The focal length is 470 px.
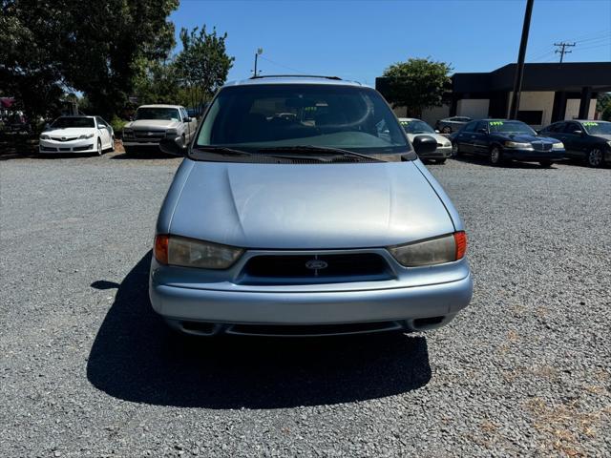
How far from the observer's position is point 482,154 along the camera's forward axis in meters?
15.4

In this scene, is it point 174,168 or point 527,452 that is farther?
point 174,168

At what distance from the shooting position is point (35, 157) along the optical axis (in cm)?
1645

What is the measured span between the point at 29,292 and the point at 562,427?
4.10m

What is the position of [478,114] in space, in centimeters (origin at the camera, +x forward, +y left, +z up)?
(4209, -1557, 1025)

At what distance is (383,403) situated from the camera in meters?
2.61

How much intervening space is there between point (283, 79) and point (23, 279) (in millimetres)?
3075

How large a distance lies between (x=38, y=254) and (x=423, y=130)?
42.0 ft

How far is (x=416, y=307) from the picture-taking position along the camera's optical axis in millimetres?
2516

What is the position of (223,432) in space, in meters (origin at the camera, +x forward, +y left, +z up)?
(2.34, 0.41, -1.02)

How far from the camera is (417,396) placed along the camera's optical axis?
267 centimetres

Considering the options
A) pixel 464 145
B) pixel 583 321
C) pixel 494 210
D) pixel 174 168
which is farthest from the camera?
pixel 464 145

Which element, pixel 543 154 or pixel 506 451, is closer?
pixel 506 451

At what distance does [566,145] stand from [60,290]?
53.9ft

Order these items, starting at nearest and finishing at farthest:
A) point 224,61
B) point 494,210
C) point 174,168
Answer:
point 494,210 < point 174,168 < point 224,61

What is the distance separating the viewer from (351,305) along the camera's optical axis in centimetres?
244

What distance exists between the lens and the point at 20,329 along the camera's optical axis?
338 cm

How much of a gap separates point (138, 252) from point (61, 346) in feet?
7.02

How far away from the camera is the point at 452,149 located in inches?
618

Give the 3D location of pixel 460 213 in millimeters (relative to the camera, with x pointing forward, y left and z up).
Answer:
(7477, -2476, 251)

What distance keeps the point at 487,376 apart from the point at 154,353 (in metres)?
2.12

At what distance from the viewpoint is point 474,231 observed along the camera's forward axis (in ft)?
20.7

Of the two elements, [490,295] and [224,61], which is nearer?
[490,295]
